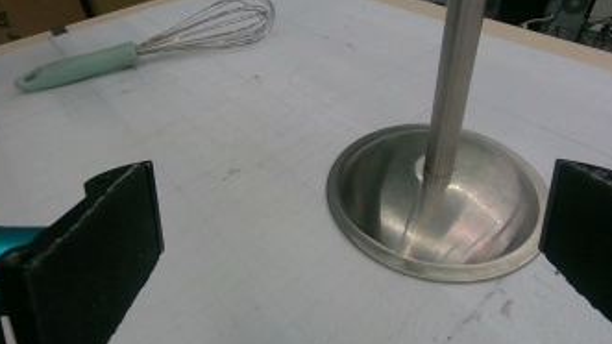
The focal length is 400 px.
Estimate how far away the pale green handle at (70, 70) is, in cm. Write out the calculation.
Real span ≈ 12.8 cm
Opposite edges: (15, 85), (135, 53)
Span in the image = √((135 - 15)² + (85 - 53)²) = 124 px
Depth = focal length × real span / span in the image = 400 × 12.8 / 124 = 41.3 cm
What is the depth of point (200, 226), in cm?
26.5
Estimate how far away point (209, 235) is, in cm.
25.8
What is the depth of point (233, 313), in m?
0.215
